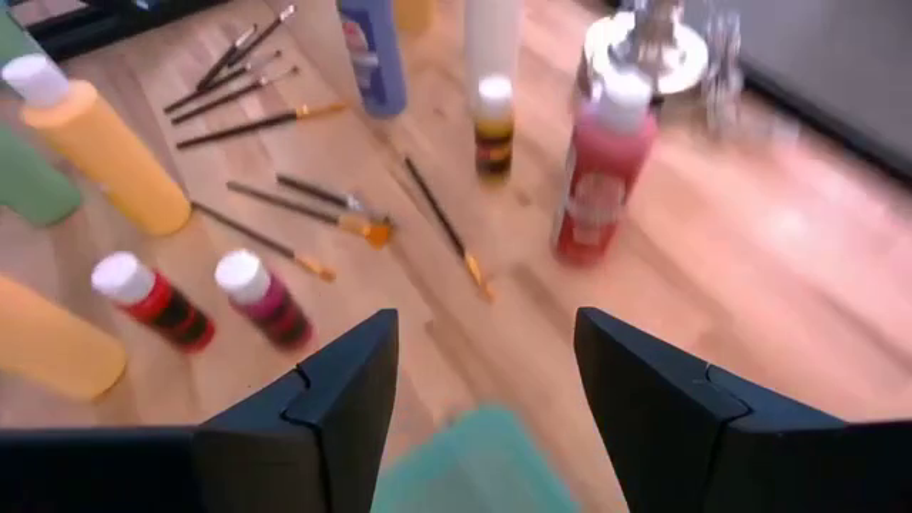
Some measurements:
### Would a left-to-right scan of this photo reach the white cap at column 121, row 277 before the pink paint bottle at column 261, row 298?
yes

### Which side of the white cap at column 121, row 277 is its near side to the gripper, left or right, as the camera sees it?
right

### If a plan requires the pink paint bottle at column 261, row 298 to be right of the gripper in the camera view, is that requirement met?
no

